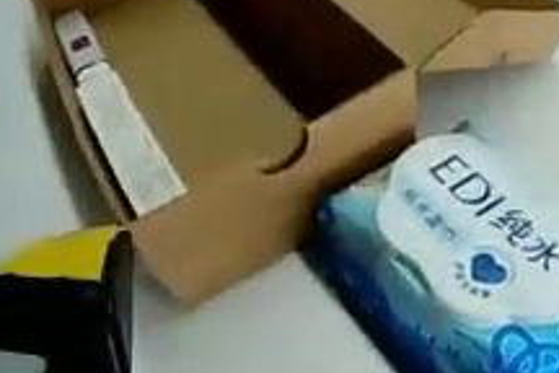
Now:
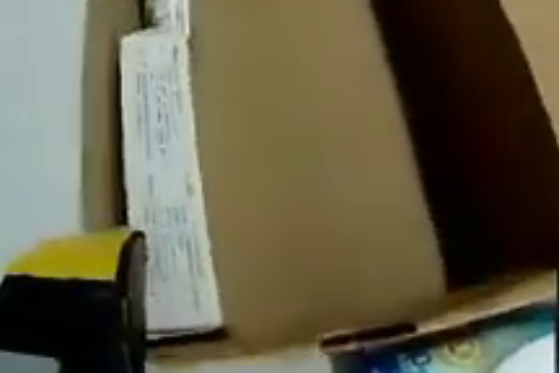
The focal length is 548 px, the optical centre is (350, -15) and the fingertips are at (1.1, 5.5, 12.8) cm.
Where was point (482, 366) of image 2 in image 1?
[386, 173]
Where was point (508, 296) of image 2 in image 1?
[377, 114]
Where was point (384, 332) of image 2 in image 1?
[292, 158]
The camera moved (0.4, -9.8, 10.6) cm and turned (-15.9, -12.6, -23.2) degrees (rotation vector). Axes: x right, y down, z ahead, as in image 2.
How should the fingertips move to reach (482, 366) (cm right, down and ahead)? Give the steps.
Match in image 1: (386, 173)
Lens distortion: too large to triangulate
Depth by eye ≈ 14.8 cm
Right of the camera ≈ 4.4 cm
Down from the camera ≈ 12.8 cm
From the fingertips = (right, down, depth) − fingertips = (4.4, 12.8, 14.8) − (1.1, 5.5, 12.8) = (3.3, 7.3, 2.0) cm
Would closing now pinch that exact spot? no
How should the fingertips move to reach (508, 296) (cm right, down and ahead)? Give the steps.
Match in image 1: (377, 114)
Lens distortion: too large to triangulate
Depth by eye ≈ 13.9 cm
Right of the camera ≈ 4.7 cm
Down from the camera ≈ 9.2 cm
From the fingertips = (right, down, depth) − fingertips = (4.7, 9.2, 13.9) − (1.1, 5.5, 12.8) = (3.6, 3.7, 1.1) cm
Would closing now pinch that exact spot? no
